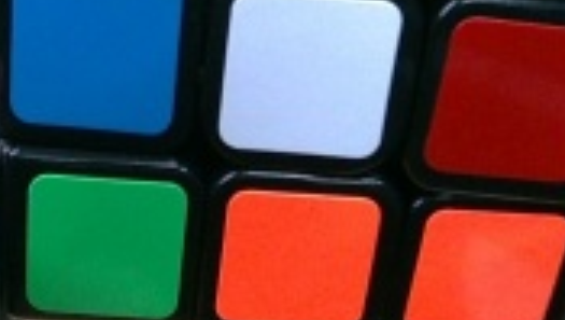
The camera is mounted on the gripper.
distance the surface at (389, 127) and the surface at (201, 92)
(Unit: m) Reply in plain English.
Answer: Close to 0.020 m.
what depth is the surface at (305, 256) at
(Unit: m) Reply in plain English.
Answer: Depth: 0.082 m.
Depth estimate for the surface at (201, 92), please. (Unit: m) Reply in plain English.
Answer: I'd say 0.073 m.
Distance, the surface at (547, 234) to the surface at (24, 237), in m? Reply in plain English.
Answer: They're about 0.058 m apart.
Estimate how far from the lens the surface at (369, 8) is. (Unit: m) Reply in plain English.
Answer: Depth: 0.071 m.
